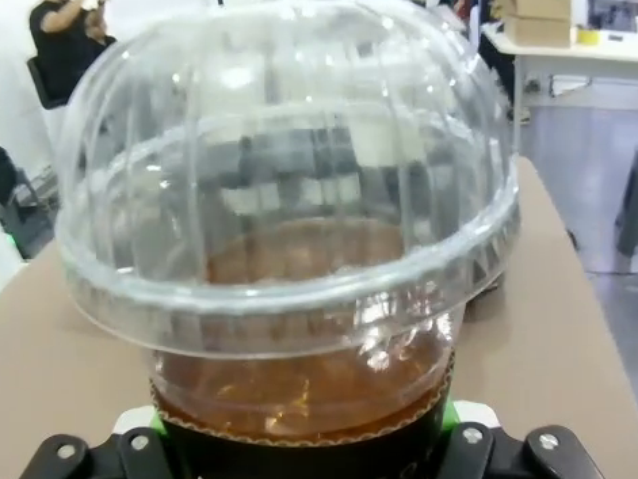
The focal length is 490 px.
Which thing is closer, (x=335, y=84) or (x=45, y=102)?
(x=335, y=84)

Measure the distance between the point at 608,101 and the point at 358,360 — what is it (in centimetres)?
444.5

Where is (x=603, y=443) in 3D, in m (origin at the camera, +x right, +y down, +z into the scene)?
(0.171, 0.123, 0.243)

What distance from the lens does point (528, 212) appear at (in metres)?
0.478

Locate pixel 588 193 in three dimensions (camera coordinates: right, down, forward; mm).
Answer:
(1389, -230, 2263)

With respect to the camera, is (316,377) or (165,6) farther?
(165,6)

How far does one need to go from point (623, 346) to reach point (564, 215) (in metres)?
0.891

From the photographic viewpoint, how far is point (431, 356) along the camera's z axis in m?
0.094

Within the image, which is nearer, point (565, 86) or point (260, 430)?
point (260, 430)

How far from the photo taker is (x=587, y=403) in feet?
0.889

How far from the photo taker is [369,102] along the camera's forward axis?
0.086m

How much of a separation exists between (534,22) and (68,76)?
249.1 centimetres

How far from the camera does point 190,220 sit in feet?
0.280

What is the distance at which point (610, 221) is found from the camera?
2.017 m

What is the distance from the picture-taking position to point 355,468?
93 millimetres

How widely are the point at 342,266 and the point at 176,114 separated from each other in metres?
0.041

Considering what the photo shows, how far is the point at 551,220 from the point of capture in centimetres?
45.9
